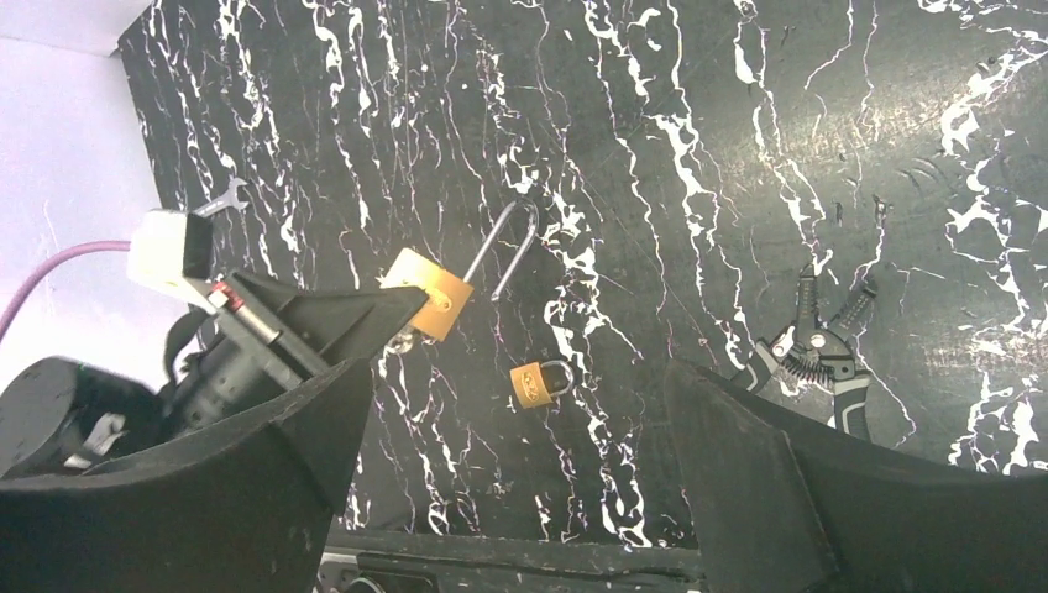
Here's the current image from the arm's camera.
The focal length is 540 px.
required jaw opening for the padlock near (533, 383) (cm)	3.7
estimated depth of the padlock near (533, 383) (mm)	457
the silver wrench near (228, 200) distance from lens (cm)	66.0
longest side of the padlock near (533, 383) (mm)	54
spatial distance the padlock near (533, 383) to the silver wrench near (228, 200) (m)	0.469
